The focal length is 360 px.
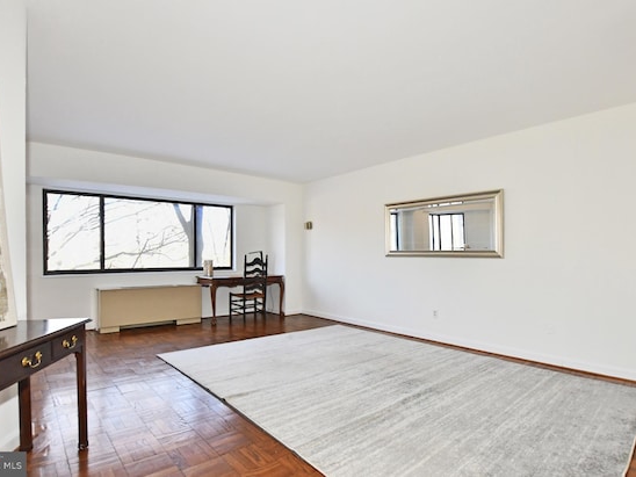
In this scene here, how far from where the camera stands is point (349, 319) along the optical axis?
18.9 ft

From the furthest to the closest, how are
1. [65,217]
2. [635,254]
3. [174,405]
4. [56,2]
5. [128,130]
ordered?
[65,217]
[128,130]
[635,254]
[174,405]
[56,2]

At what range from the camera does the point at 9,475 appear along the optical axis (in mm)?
1731

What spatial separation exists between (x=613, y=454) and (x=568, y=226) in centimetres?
219

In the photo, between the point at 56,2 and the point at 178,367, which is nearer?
the point at 56,2

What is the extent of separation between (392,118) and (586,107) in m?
1.71

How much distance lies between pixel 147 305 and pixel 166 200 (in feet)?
5.77

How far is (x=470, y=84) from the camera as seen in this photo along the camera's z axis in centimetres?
279

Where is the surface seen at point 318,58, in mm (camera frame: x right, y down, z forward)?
(5, -1212, 2428)

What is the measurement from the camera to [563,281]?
138 inches

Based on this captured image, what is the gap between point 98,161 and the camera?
4660mm

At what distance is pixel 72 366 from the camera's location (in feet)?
11.8

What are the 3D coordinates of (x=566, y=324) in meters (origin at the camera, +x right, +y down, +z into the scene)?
(2.42, 0.83, 3.48)

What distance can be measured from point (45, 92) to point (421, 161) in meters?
4.05

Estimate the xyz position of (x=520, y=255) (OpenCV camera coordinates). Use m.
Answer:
(2.17, 0.19, 3.84)

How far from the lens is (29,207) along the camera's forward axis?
4.79m

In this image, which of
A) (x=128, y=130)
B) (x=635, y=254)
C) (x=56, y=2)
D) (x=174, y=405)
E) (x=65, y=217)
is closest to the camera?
(x=56, y=2)

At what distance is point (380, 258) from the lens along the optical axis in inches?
209

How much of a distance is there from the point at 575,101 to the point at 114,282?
241 inches

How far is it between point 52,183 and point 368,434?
4.95 m

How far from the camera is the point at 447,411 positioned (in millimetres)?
2441

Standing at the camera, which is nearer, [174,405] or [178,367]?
[174,405]
